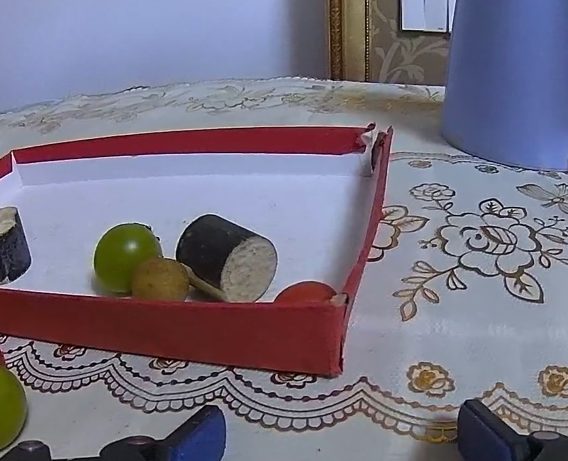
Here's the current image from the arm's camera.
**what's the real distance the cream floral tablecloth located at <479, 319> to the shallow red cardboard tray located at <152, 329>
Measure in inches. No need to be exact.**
Roughly 5 in.

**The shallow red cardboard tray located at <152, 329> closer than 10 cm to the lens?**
nope

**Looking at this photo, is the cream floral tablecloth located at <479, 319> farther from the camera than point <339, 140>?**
nope

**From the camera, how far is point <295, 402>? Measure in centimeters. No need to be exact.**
17 cm from the camera.

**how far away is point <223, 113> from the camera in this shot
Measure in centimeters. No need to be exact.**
52 cm, roughly.

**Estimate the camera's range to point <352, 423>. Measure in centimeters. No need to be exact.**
The camera is 16 cm from point <352, 423>.

